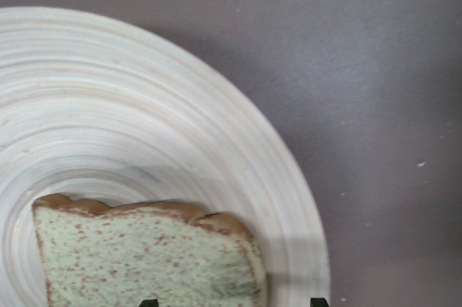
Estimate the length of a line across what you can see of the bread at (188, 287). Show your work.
True size ~ 13.6 cm
Opposite edges: (46, 278), (266, 293)
Size in pixels = sqrt((266 - 46)**2 + (293 - 278)**2) = 221 px
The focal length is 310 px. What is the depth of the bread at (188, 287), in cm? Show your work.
Distance = focal length * true size / size in pixels = 310 * 13.6 / 221 = 19.1 cm
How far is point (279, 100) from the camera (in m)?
0.20
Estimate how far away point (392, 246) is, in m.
0.22
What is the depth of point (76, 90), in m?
0.17
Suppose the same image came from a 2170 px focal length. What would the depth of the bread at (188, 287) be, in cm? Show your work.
Distance = focal length * true size / size in pixels = 2170 * 13.6 / 221 = 133.5 cm
